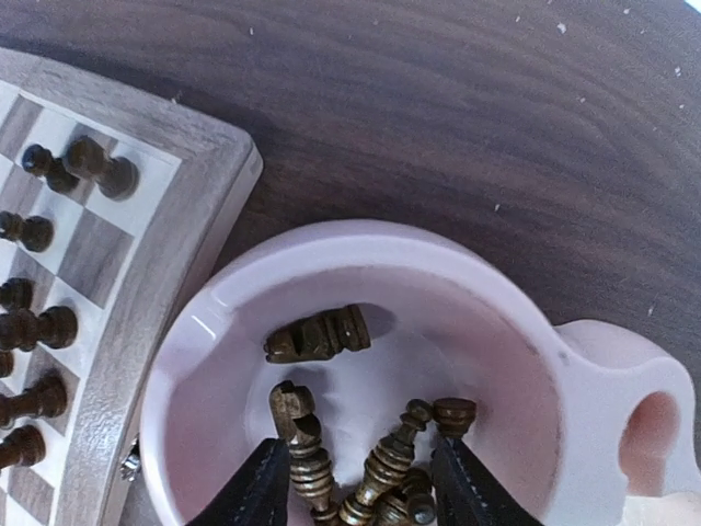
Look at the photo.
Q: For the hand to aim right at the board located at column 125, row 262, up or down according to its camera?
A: up
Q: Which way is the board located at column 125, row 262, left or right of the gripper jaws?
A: left
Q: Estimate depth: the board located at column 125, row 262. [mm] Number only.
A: 120
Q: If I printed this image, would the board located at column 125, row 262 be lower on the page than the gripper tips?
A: no
